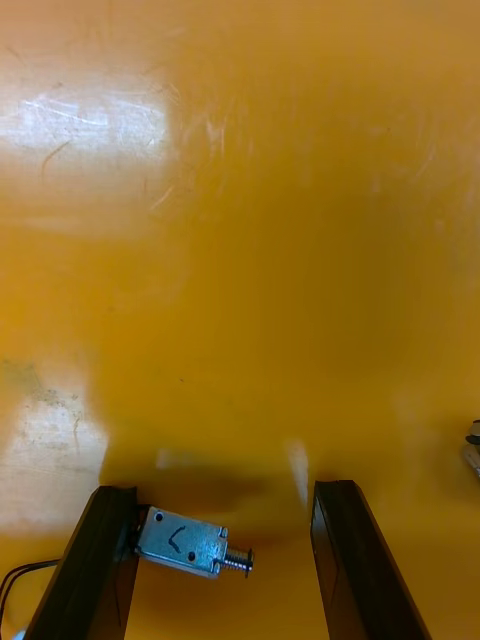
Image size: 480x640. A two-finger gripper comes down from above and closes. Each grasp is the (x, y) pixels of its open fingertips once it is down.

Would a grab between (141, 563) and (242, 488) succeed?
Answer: Yes

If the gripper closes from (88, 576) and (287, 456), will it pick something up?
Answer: Yes

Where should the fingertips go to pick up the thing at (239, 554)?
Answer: [[83, 476], [301, 576]]

